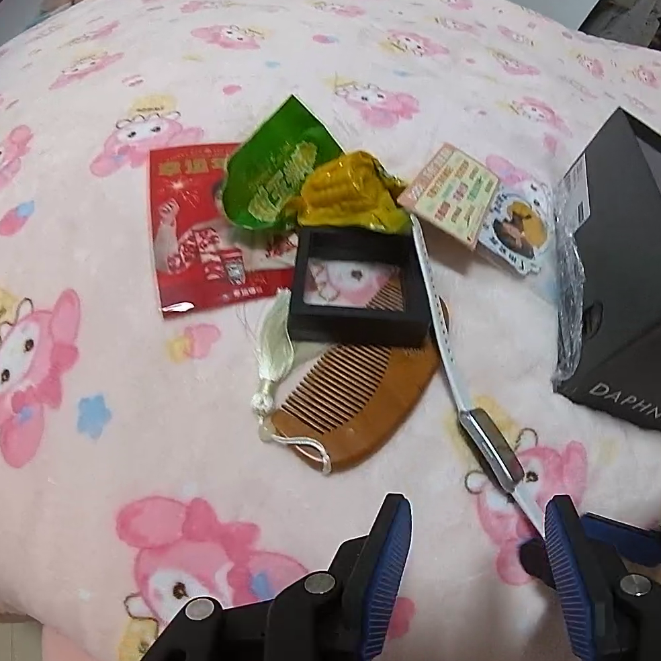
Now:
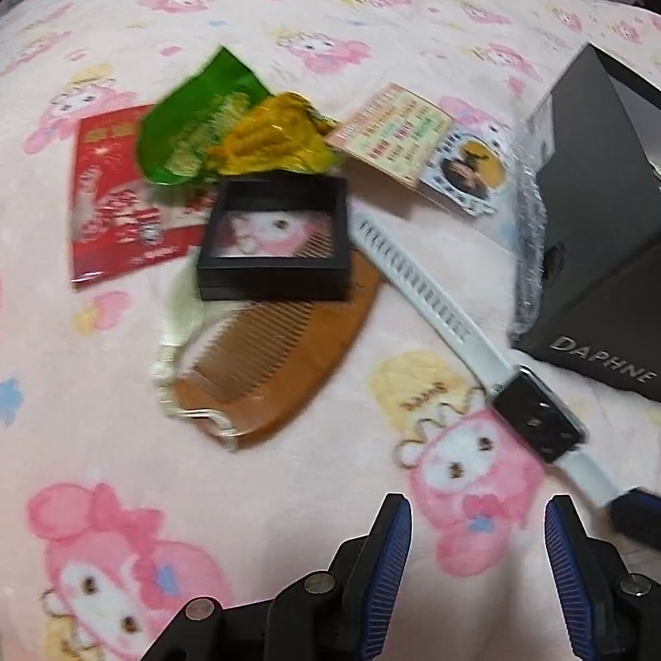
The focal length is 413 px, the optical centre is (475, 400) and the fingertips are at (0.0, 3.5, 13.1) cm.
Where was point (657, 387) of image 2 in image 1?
out of view
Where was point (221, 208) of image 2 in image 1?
[304, 257]
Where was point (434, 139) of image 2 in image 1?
[486, 200]
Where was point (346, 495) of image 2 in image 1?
[423, 516]
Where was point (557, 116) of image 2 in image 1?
[591, 179]
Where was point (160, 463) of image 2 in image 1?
[257, 482]
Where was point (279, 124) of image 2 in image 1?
[355, 182]
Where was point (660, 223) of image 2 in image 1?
out of view
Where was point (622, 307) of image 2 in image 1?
[651, 360]
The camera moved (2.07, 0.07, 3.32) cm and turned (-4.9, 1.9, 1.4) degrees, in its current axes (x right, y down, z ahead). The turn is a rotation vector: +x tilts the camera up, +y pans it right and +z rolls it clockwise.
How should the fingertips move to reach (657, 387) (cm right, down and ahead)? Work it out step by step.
Match in image 1: out of view, so can't triangulate
Depth ≈ 23.8 cm
Right of the camera ≈ 11.3 cm
Down from the camera ≈ -0.8 cm
Offset = (right, down, depth) - fingertips = (11.3, -0.8, 23.8) - (0.0, 3.5, 13.1) = (11.3, -4.3, 10.7) cm
Between the fingers? no
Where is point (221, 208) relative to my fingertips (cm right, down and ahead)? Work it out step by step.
Match in image 1: (304, 257)
Lens distortion: too large to triangulate
Depth ≈ 14.5 cm
Right of the camera ≈ -11.4 cm
Down from the camera ≈ -8.6 cm
Offset = (right, down, depth) - fingertips = (-11.4, -8.6, 14.5) - (0.0, 3.5, 13.1) = (-11.4, -12.1, 1.4) cm
Between the fingers? no
